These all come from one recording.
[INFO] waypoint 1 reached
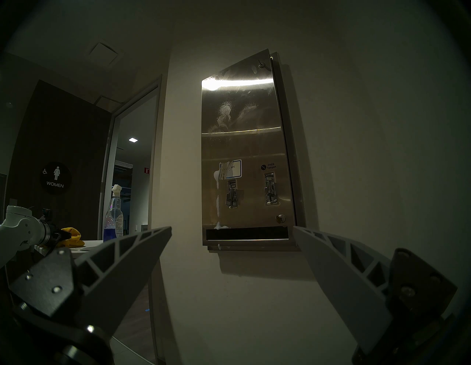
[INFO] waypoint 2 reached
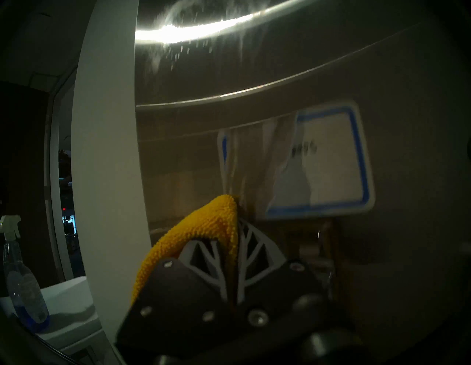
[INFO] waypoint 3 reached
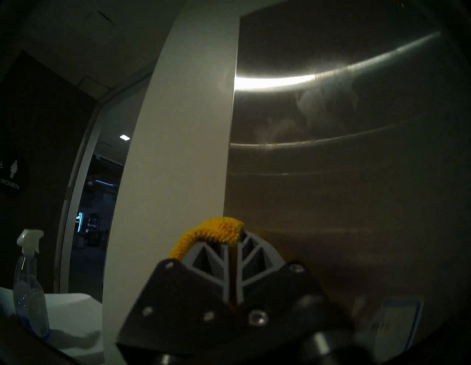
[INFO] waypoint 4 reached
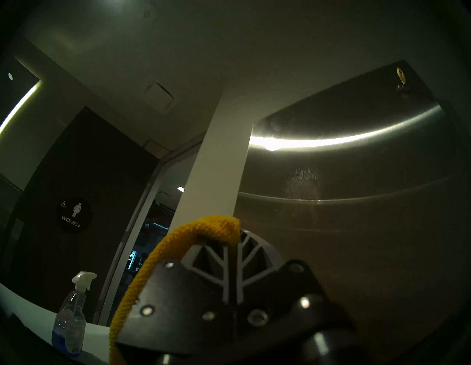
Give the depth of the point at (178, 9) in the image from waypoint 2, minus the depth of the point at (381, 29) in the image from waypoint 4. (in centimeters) -20.7 centimeters
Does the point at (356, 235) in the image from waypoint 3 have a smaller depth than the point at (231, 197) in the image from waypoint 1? yes
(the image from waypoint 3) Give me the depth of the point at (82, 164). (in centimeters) approx. 137.3 centimeters
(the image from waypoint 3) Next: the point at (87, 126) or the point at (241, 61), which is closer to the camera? the point at (241, 61)
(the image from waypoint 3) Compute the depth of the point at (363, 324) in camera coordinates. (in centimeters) approx. 9.2 centimeters
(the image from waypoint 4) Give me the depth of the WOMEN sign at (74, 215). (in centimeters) approx. 124.9 centimeters
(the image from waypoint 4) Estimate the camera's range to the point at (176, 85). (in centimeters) approx. 150.3 centimeters
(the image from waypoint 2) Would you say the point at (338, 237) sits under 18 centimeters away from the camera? yes
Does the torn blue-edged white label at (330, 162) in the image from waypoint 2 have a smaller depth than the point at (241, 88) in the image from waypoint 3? yes
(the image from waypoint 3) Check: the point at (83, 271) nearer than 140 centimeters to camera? no
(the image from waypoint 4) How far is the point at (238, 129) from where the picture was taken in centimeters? approx. 51.2 centimeters
